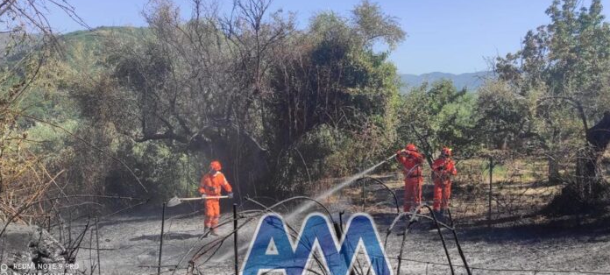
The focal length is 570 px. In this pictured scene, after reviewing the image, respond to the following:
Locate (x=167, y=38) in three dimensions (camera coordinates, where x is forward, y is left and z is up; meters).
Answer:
(15.39, 3.68, 2.67)

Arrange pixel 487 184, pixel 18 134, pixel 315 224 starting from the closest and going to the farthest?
1. pixel 315 224
2. pixel 18 134
3. pixel 487 184

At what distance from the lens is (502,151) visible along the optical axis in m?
11.3

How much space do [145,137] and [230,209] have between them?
10.7 feet

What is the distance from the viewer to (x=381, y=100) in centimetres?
1496

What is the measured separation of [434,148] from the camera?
1539cm

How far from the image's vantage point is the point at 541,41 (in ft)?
62.9

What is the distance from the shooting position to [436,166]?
36.5ft

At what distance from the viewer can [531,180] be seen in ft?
41.8

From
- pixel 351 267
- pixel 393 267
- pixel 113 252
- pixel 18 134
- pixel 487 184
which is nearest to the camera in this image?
pixel 351 267

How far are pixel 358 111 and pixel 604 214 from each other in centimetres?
631

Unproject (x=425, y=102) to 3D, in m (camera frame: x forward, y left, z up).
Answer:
(17.14, -3.63, 1.04)

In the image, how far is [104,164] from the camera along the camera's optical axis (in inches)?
597

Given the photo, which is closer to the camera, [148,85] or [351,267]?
[351,267]

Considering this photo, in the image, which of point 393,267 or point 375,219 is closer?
point 393,267

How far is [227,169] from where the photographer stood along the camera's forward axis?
51.1ft

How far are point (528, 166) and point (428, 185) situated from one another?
136 inches

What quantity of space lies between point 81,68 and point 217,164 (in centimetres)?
644

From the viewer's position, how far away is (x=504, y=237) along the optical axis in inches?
407

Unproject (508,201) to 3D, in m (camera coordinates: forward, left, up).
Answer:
(12.32, -4.43, -1.40)

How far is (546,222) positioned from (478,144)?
150 inches

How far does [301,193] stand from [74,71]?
6924mm

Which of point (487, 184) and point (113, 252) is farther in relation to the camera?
point (487, 184)
